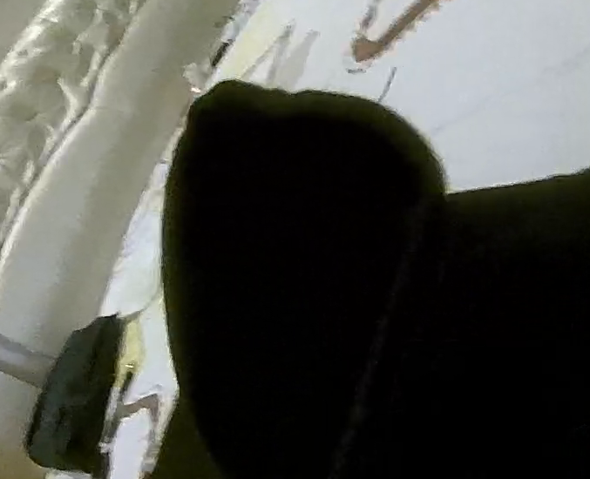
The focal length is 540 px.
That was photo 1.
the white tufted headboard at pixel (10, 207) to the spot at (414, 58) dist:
44in
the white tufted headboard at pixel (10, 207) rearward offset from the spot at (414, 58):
32in
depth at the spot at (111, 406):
29in
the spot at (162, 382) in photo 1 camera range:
21in
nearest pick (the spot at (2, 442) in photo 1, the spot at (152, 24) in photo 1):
the spot at (2, 442) in photo 1
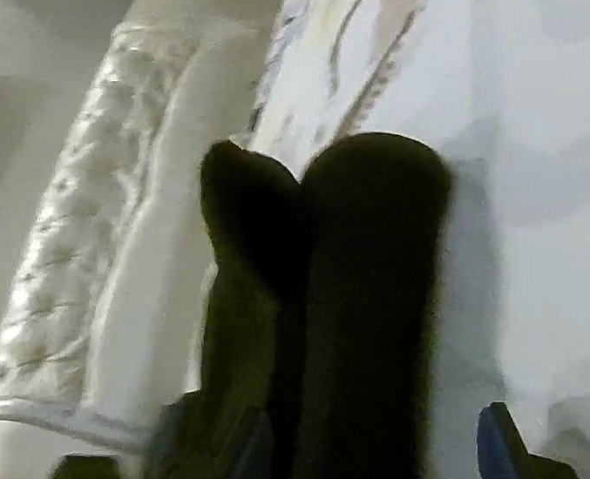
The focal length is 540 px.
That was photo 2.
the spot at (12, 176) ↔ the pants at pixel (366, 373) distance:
74in
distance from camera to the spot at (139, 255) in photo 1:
38in
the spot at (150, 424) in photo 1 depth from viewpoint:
20in
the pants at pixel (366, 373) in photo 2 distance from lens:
7in
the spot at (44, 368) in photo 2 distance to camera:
50in
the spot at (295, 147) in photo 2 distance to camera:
25in
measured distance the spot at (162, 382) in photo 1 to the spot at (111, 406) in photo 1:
10in
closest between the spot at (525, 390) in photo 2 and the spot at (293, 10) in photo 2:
the spot at (525, 390) in photo 2
